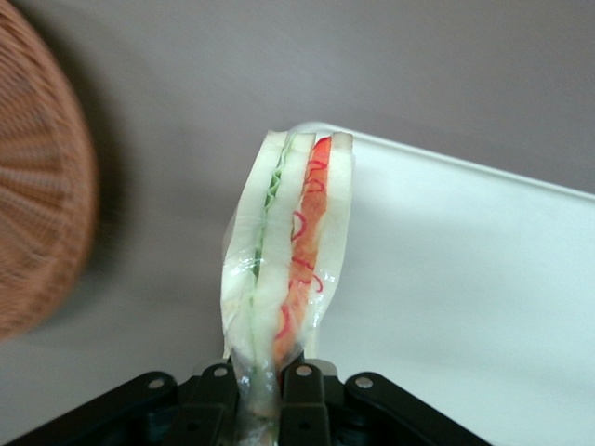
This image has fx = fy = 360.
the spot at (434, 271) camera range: 30.6 centimeters
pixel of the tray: (465, 280)
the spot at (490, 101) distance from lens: 27.3 centimeters
